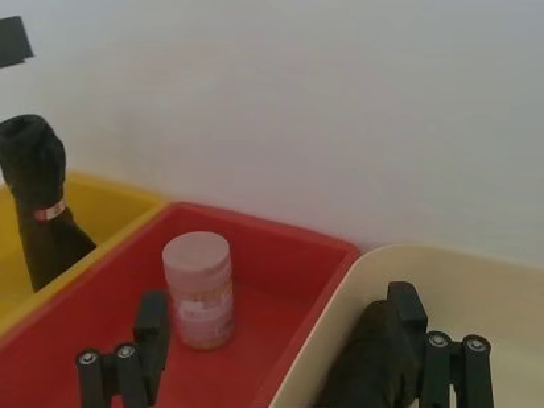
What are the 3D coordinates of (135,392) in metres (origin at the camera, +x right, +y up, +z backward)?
(-0.036, -0.050, -0.137)

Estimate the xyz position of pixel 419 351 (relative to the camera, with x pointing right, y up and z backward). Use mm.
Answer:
(42, -43, -152)

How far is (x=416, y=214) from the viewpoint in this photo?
15.55 inches

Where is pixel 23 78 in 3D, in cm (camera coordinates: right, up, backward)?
(-25.1, 12.7, -51.0)

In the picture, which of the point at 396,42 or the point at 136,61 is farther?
the point at 136,61

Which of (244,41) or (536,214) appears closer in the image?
(536,214)

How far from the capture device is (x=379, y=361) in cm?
34.0

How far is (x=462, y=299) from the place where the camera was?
0.396m

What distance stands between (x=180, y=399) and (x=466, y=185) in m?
0.252

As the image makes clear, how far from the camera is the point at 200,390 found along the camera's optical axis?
37.3 cm

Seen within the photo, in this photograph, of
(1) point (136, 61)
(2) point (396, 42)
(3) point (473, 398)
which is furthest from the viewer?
(1) point (136, 61)

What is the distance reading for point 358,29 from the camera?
0.347m

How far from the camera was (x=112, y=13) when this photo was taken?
42.7 cm

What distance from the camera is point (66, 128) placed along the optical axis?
51.6cm

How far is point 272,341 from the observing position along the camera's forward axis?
0.411 metres

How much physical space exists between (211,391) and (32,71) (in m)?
0.352

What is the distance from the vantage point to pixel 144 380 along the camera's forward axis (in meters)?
0.143

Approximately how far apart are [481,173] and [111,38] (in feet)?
1.044

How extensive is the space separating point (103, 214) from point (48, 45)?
169mm

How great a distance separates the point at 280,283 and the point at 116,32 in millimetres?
256

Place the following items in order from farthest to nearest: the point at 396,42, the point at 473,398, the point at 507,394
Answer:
the point at 507,394 > the point at 396,42 > the point at 473,398
